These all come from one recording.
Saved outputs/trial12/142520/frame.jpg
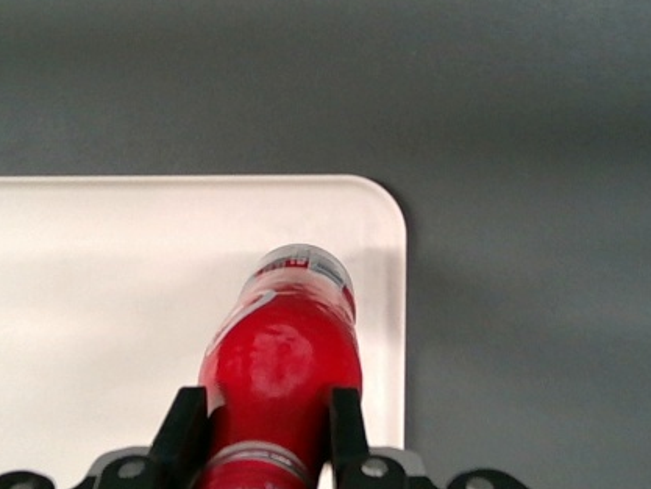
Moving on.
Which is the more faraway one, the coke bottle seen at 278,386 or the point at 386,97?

point at 386,97

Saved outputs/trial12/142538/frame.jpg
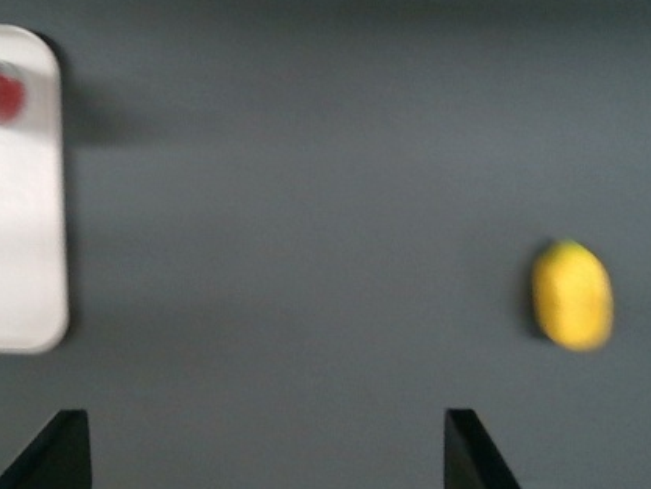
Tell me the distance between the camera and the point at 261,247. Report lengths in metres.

0.510

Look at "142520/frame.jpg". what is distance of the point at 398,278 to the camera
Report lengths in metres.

0.363

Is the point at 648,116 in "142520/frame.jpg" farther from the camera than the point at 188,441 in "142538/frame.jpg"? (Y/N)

N

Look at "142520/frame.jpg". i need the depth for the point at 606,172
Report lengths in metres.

0.351

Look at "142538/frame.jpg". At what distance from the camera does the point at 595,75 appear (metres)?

0.499

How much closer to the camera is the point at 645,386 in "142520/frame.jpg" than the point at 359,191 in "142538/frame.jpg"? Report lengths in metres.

0.141

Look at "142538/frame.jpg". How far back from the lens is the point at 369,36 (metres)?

0.477

